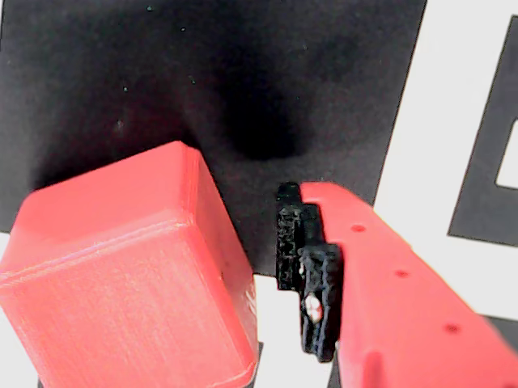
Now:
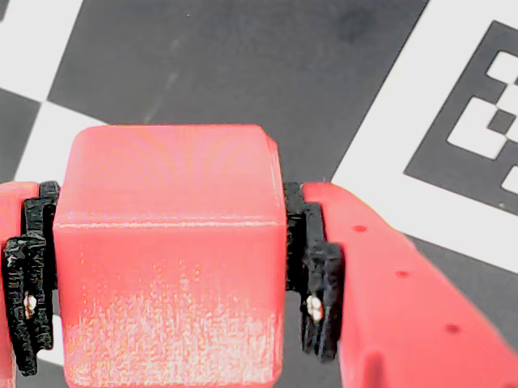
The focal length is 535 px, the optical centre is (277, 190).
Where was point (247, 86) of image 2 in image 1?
hidden
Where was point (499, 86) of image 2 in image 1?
out of view
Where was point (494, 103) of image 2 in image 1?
out of view
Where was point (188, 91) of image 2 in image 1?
hidden
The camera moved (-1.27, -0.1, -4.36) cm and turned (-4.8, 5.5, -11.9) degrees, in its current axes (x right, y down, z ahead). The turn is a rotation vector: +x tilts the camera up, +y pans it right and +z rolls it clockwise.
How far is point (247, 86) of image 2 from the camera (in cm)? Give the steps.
In image 1: hidden, so can't triangulate
Depth ≈ 21.5 cm
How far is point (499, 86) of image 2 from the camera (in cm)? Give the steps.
In image 1: out of view, so can't triangulate
Depth ≈ 21.3 cm
